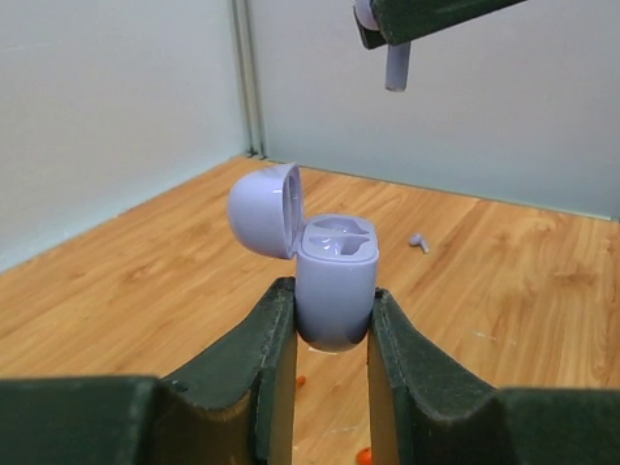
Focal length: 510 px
Depth comparison between pixel <252, 388> and pixel <50, 35>: which is farther?
Pixel <50, 35>.
Which is nearer to the camera, would you say: pixel <46, 199> or pixel <547, 317>?
Pixel <547, 317>.
what depth is pixel <354, 212> at
Give it in cm.
~69.9 centimeters.
how far pixel <547, 317> from pixel <252, 388>
Give it in cm.
~46.6 centimeters.
please estimate depth for pixel <48, 87>
Give it in cm.
~65.1 centimeters.
Could you estimate how far pixel <4, 202> is from the camera? Give it in cm.
~63.5 centimeters.
